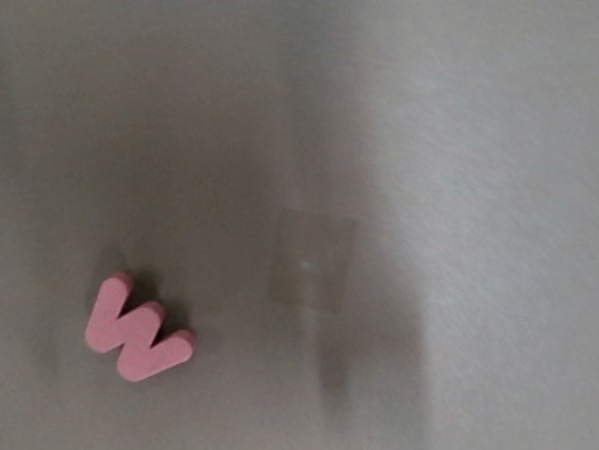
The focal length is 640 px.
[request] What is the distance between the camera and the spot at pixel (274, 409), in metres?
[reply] Approximately 0.209 m.
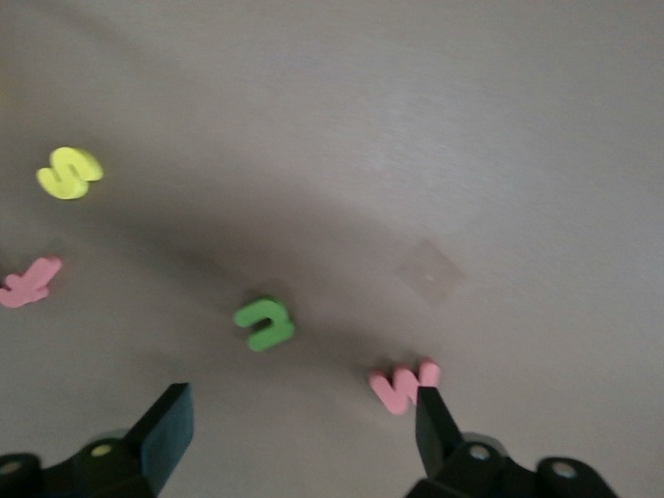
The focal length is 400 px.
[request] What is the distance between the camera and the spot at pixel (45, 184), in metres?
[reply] Approximately 0.191 m.
